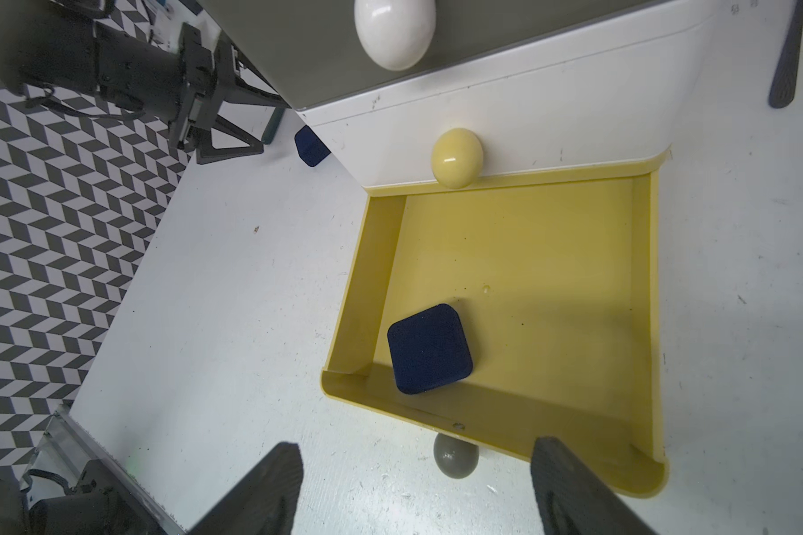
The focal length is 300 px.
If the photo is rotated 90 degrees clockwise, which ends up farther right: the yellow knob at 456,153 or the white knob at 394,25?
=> the white knob
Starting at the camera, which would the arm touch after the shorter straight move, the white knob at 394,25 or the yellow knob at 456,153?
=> the white knob
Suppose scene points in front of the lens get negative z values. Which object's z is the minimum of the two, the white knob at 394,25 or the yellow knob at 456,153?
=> the yellow knob
